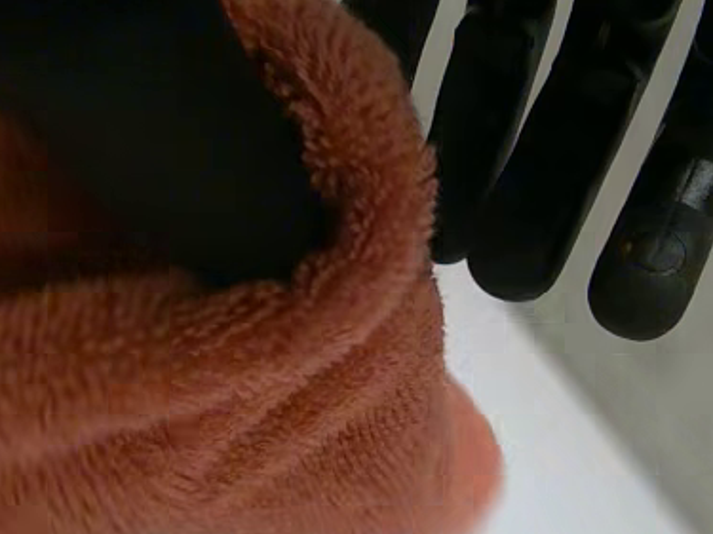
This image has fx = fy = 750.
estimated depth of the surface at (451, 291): 55.1cm
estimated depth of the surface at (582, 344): 58.5cm
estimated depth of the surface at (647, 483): 55.1cm
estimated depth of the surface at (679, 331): 54.8cm
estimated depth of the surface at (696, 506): 53.7cm
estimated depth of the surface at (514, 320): 60.0cm
